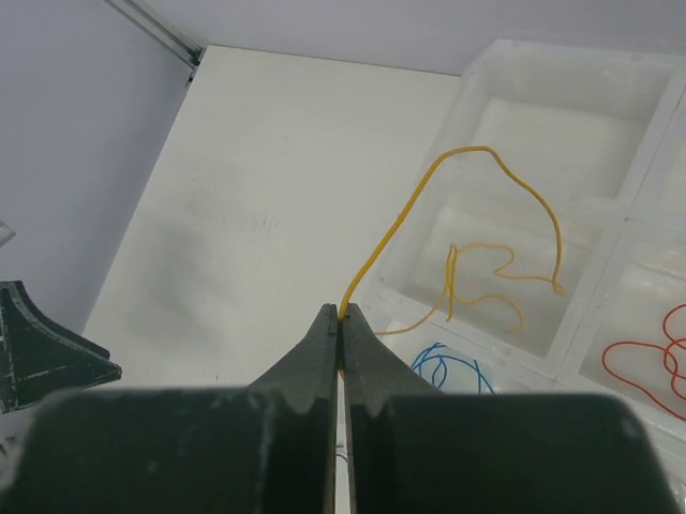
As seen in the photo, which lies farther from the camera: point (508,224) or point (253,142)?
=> point (253,142)
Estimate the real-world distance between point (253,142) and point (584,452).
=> ~0.583 m
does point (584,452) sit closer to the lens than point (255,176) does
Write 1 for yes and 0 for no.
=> 1
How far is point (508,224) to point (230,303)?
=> Around 0.340 m.
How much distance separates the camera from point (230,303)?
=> The depth is 0.530 m.
